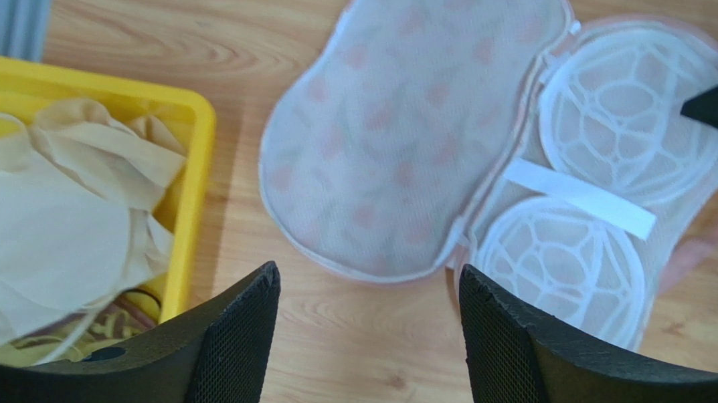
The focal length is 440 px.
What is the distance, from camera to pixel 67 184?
33.2 centimetres

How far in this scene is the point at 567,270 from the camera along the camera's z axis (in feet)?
1.250

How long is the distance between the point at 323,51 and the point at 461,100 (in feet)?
0.420

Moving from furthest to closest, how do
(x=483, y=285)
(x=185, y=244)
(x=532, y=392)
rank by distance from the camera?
(x=185, y=244) → (x=483, y=285) → (x=532, y=392)

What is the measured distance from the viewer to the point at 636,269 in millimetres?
370

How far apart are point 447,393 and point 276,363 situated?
155 mm

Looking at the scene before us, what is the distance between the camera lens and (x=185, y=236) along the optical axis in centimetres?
31.3

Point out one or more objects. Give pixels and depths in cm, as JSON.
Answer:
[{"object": "yellow bin", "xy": [193, 174], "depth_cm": 31.5}, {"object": "laundry bag", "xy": [409, 144], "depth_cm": 38.3}]

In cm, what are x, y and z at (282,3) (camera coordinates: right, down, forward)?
(-6.6, -17.1, 38.2)

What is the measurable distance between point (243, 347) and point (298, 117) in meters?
0.295

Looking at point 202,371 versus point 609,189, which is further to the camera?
point 609,189

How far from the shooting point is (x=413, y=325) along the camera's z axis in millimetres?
380

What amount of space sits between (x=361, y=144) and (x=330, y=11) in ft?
0.390

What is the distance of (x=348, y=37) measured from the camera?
0.382 m

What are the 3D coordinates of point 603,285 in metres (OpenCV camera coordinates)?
(0.218, 0.075, 0.377)

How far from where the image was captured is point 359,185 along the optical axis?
38.1 centimetres

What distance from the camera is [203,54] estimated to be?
0.379m

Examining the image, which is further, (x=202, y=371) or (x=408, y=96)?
(x=408, y=96)
